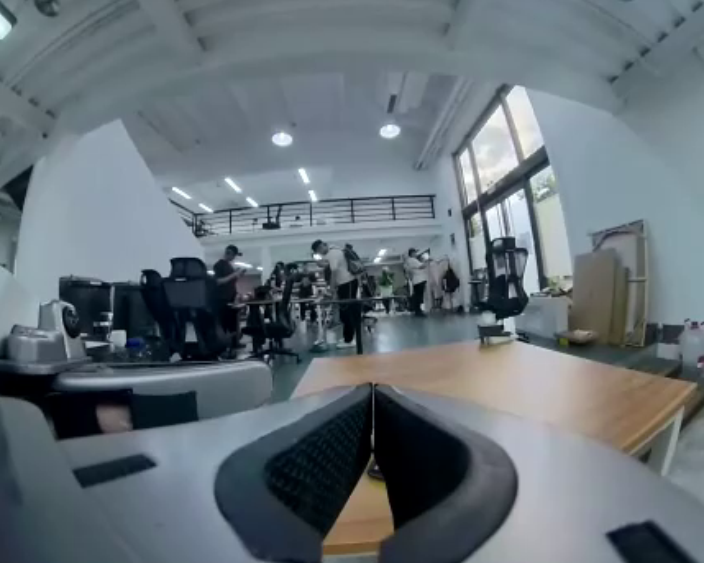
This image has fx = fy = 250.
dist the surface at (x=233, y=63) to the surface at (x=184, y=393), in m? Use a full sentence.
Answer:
The distance separating the surface at (x=233, y=63) and the surface at (x=184, y=393) is roughly 2.04 m.
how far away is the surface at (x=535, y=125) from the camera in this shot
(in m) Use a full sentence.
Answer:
In this image, the depth of the surface at (x=535, y=125) is roughly 2.89 m.
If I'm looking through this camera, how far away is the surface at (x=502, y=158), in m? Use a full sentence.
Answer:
Relative to the camera, the surface at (x=502, y=158) sits at a depth of 3.91 m.
